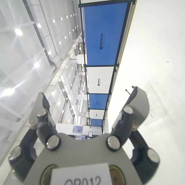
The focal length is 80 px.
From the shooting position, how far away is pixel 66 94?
668.1 centimetres

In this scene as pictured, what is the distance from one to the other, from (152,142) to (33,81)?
518.0 centimetres

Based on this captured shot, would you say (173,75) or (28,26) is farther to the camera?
(28,26)

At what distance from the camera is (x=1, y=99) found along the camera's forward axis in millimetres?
2840

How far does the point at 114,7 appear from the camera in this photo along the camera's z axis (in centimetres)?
157.5

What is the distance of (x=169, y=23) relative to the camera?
16.7cm

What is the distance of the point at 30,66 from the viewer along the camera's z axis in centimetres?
366.6

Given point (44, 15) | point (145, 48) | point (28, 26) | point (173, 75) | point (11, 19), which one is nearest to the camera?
point (173, 75)

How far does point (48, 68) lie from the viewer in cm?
492.0

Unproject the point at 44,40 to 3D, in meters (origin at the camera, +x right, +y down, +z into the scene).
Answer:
(-2.783, -2.985, 4.115)

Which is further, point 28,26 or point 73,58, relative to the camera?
point 73,58

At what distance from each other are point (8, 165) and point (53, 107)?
125.10 inches

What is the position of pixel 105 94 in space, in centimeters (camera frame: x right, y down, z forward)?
(55.7, 8.3, 353.9)

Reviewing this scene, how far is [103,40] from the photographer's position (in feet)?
6.67

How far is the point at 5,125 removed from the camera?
10.517 feet

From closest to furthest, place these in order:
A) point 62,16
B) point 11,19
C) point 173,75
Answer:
point 173,75, point 11,19, point 62,16

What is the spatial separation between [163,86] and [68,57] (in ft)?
23.70

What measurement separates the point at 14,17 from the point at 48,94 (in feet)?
11.91

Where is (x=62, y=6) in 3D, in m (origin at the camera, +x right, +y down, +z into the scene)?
(-2.067, -6.001, 4.958)

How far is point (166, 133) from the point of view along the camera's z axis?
0.605 feet

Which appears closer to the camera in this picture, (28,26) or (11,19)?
(11,19)

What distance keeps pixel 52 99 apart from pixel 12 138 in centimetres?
275.3

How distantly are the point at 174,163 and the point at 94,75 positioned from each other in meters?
2.75
